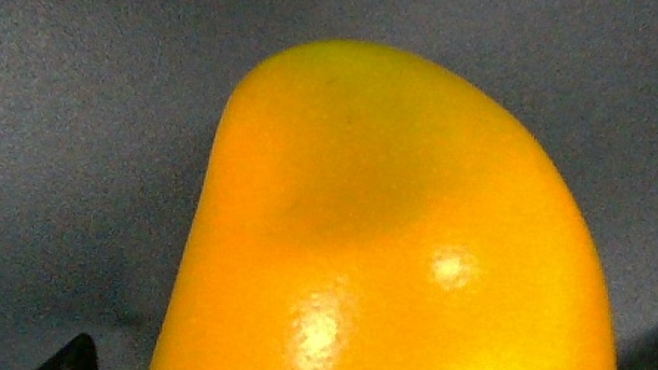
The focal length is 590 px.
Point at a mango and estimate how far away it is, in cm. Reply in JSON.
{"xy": [385, 339], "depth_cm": 6.3}
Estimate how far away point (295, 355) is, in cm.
6.4
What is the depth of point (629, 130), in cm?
10.0
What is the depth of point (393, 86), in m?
0.071
